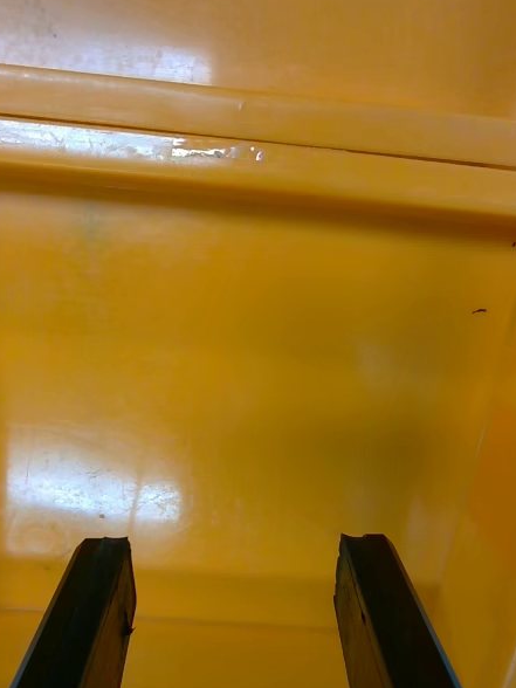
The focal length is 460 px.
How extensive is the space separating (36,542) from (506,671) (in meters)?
0.269

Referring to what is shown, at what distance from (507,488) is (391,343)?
0.098m

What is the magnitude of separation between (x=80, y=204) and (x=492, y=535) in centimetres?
27.8

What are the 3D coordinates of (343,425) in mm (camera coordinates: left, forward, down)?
(-48, 263, 46)

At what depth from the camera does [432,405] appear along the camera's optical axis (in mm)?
262

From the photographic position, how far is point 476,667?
0.866 ft

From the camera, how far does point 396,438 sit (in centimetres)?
26.7

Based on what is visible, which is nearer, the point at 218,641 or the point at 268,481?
the point at 268,481

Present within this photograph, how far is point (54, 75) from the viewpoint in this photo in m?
0.146

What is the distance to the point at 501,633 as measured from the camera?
24.5cm

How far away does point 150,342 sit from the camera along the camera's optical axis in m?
0.241

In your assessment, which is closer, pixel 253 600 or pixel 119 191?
pixel 119 191

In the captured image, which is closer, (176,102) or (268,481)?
(176,102)

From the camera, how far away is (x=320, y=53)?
0.205m

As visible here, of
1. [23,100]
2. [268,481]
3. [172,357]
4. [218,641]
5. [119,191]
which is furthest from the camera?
[218,641]

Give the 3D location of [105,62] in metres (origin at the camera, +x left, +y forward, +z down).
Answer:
(0.069, 0.200, -0.127)

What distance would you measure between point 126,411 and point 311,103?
0.179 meters

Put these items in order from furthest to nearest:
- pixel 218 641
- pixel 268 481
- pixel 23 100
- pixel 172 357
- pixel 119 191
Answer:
pixel 218 641 > pixel 268 481 > pixel 172 357 > pixel 119 191 > pixel 23 100

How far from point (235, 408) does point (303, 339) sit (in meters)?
0.054

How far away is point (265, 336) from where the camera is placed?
24.3 centimetres

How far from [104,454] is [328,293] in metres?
0.154

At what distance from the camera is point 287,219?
225 mm

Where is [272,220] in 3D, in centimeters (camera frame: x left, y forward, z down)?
(-0.7, 22.5, -6.1)
